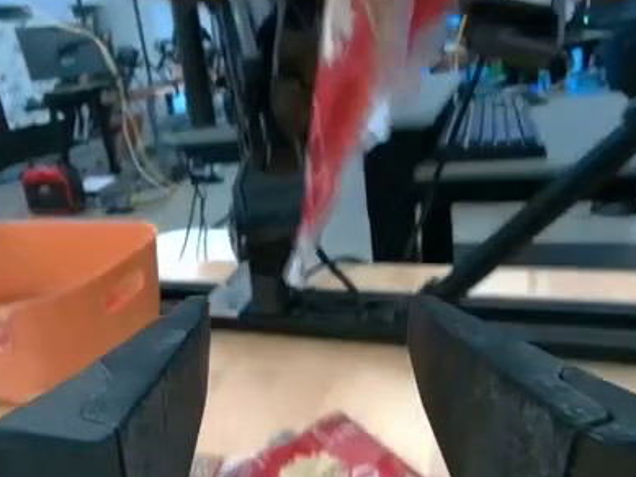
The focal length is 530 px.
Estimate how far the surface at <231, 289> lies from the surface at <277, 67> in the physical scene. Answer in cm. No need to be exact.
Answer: ~35 cm
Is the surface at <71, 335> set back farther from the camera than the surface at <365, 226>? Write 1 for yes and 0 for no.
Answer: 0
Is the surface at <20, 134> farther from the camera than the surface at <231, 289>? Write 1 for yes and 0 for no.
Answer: 1
